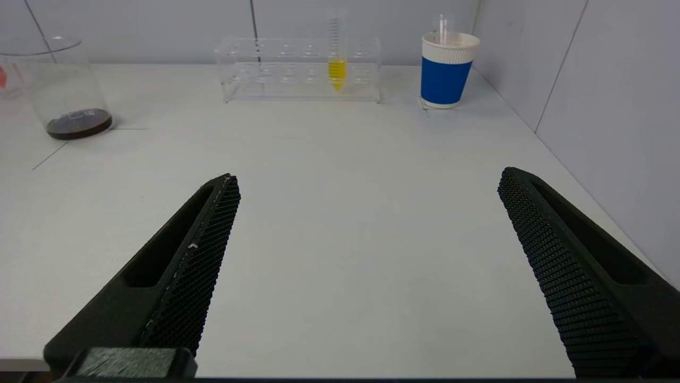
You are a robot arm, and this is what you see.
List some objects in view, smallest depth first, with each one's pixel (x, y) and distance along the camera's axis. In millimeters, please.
1. clear plastic cup: [55, 75]; 388 mm
2. blue paper cup: [445, 68]; 464 mm
3. clear test tube rack: [248, 68]; 561 mm
4. clear plastic tube: [442, 23]; 590 mm
5. clear plastic tube: [336, 18]; 622 mm

